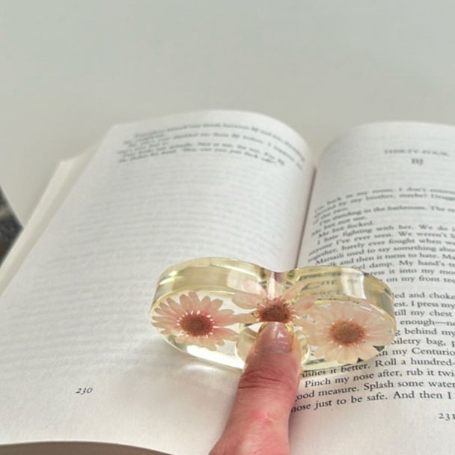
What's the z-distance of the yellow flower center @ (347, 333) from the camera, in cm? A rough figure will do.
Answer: 30 centimeters
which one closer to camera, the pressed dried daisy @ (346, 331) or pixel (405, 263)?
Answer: The pressed dried daisy @ (346, 331)
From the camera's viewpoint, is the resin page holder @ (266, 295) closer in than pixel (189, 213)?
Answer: Yes
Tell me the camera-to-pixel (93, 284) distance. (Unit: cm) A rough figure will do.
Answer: 35 centimeters
